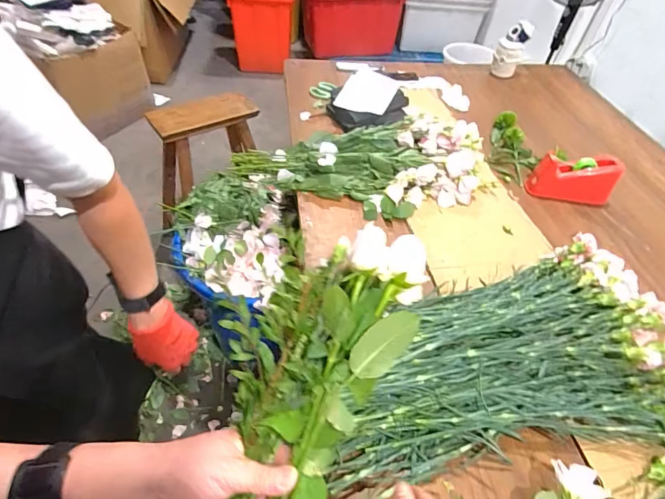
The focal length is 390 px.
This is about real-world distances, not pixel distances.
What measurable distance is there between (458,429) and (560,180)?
0.800 meters

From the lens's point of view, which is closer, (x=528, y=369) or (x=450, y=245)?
(x=528, y=369)

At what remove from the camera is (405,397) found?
0.576m

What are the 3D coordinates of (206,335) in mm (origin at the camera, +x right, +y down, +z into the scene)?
(-500, 345, 1548)

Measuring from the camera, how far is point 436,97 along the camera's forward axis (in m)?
1.506

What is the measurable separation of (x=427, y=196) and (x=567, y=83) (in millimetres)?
1076

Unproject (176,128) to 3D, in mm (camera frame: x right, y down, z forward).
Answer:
(-558, -427, 1440)

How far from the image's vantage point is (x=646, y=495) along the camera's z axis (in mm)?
553

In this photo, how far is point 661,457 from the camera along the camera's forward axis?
0.585 meters

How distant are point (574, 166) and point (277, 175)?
30.83 inches

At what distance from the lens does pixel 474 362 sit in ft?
1.993

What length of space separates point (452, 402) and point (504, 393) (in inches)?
3.45

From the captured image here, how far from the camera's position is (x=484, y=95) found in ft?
5.403

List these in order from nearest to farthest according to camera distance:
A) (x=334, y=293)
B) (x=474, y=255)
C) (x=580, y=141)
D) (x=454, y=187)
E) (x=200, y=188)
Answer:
(x=334, y=293) → (x=474, y=255) → (x=454, y=187) → (x=200, y=188) → (x=580, y=141)

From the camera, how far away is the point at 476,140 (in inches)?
43.08

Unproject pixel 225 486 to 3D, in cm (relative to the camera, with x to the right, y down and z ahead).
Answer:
(-8.2, 18.2, 29.2)

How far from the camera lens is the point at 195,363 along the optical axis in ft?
4.882

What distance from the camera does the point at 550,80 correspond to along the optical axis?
1.657m

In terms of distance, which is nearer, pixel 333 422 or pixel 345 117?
pixel 333 422

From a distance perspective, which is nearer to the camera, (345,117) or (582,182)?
(582,182)

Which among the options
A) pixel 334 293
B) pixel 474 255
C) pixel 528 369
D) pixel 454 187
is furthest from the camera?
pixel 454 187

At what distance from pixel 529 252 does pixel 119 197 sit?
2.671 ft

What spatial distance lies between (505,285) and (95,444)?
704 millimetres
